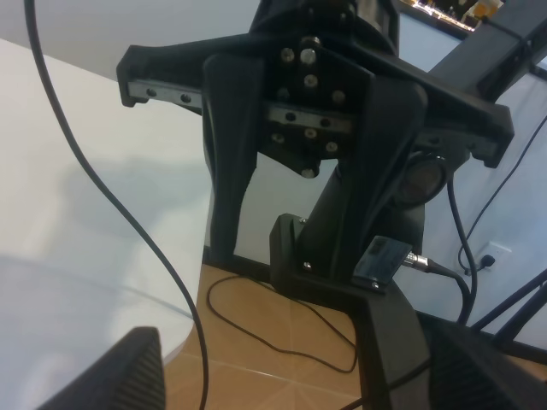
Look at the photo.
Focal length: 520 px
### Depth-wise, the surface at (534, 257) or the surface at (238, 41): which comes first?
The surface at (238, 41) is nearer.

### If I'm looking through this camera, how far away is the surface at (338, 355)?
The surface at (338, 355) sits about 169.1 cm away.

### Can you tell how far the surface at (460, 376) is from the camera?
10.3 cm.

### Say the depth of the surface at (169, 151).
Roughly 59.0 cm.

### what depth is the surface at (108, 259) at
41.1 cm.

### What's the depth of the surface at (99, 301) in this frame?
Close to 37.2 cm.

